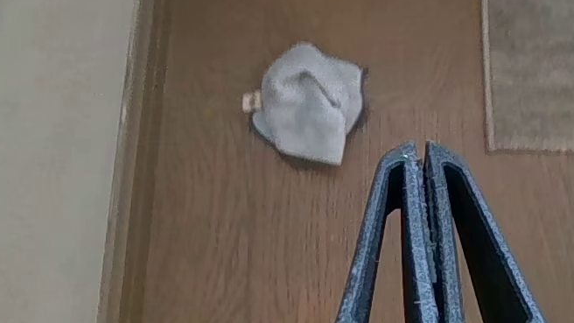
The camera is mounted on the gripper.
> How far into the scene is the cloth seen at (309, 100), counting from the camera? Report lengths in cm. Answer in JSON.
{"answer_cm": 65.5}
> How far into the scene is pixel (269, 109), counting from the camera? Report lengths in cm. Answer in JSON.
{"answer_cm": 68.3}
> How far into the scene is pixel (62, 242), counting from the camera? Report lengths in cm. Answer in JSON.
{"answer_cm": 53.9}
